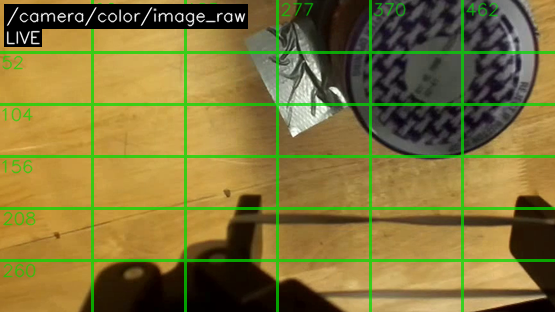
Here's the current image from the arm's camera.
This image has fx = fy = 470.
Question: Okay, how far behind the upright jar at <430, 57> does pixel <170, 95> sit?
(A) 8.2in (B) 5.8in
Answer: (B)

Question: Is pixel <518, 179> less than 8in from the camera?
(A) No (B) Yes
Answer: (A)

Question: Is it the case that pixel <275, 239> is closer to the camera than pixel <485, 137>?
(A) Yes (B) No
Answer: (B)

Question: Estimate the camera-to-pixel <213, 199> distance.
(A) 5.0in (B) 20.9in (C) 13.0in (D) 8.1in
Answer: (C)

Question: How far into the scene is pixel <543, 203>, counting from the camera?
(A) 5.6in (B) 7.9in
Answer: (A)

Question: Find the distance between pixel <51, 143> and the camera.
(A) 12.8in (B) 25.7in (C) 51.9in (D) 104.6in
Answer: (A)

